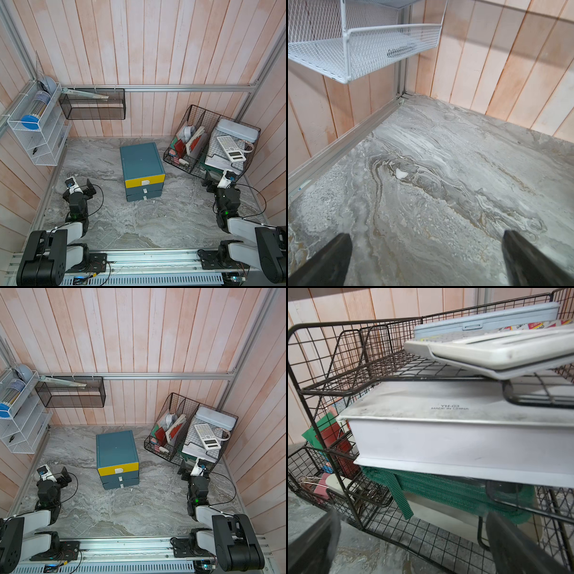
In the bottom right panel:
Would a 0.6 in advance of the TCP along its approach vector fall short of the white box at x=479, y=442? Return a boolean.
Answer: true
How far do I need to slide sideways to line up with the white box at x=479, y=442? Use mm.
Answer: right 44 mm
